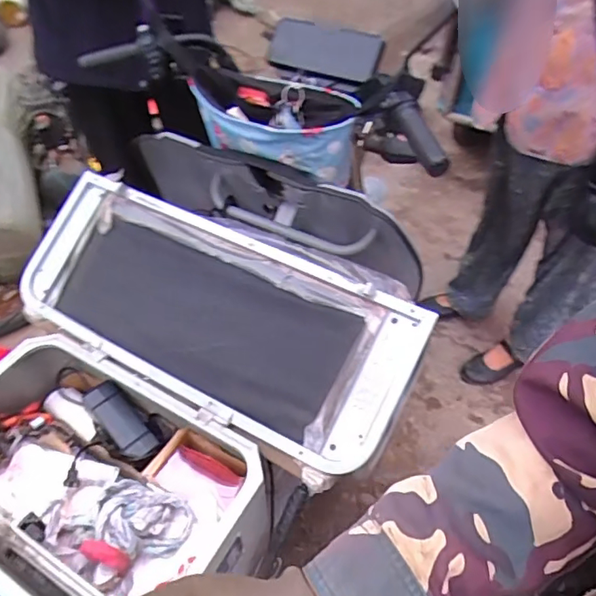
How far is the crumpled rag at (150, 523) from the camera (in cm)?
82.7
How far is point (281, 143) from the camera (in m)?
0.900
